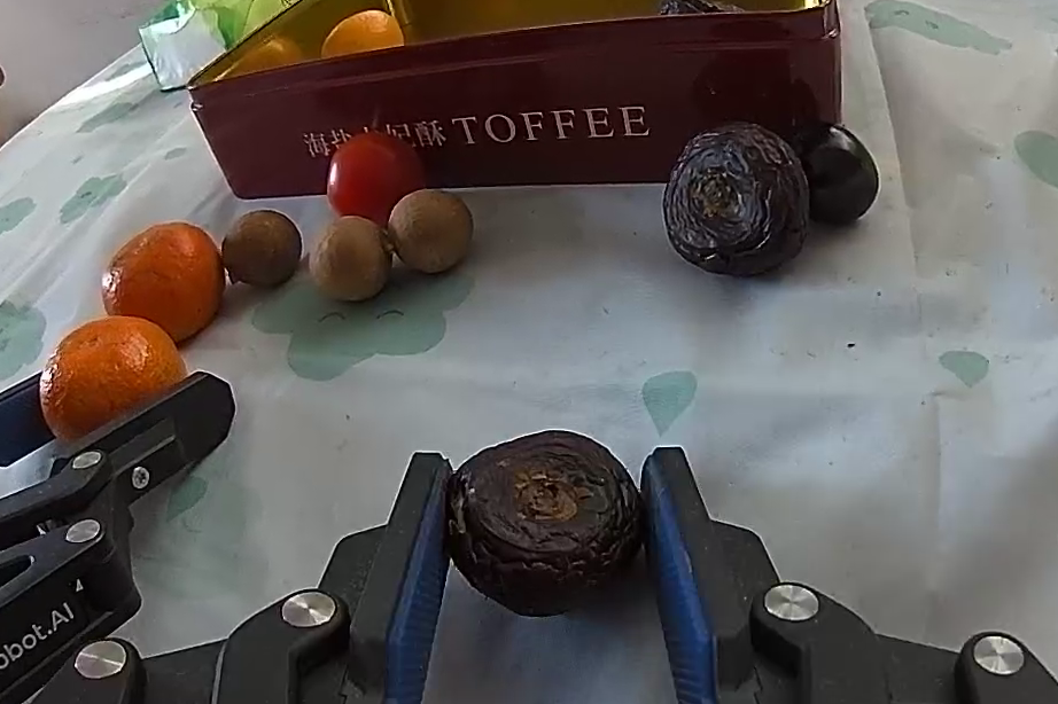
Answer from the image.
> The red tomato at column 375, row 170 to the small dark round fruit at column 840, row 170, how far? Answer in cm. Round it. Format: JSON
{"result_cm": 13}
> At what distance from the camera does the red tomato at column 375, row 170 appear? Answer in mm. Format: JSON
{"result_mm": 208}
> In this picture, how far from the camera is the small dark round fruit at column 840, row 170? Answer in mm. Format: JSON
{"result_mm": 167}
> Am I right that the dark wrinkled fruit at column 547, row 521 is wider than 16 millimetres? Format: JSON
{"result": true}
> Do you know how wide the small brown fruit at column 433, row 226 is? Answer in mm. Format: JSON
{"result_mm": 23}
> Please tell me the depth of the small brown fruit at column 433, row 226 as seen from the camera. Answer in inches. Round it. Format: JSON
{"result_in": 7}
